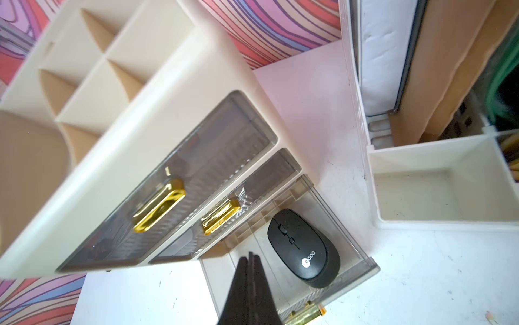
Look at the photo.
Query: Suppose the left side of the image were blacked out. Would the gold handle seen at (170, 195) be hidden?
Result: Yes.
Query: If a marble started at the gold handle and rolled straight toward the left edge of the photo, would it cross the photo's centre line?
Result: No.
